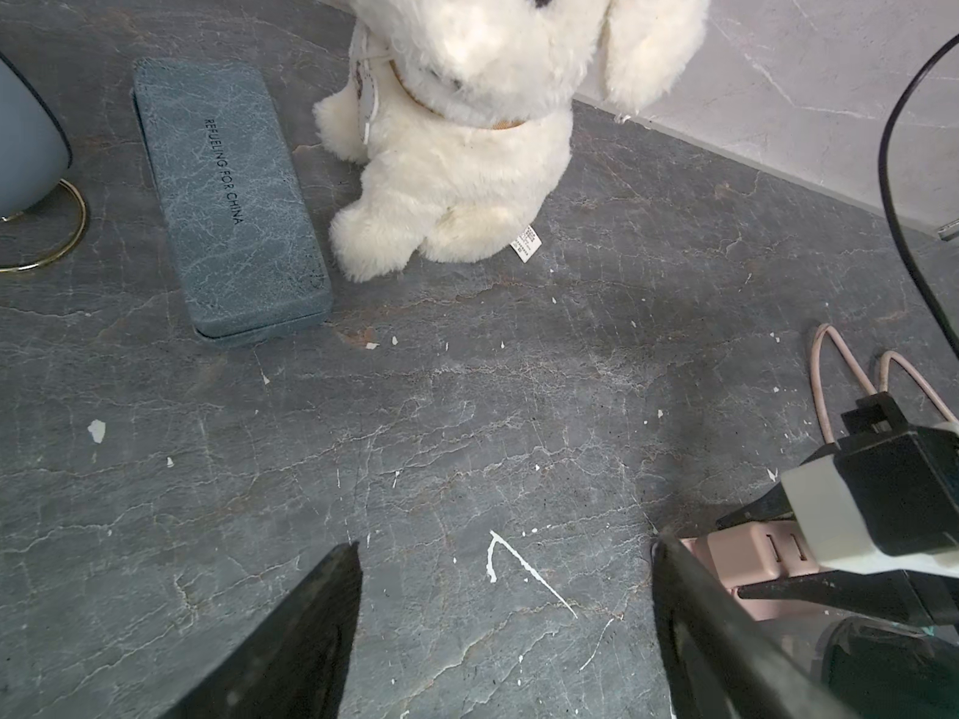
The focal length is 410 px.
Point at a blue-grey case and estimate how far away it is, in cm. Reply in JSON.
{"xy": [248, 262], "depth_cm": 21.2}
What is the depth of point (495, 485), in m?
0.251
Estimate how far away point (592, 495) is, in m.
0.271
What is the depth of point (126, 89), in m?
0.253
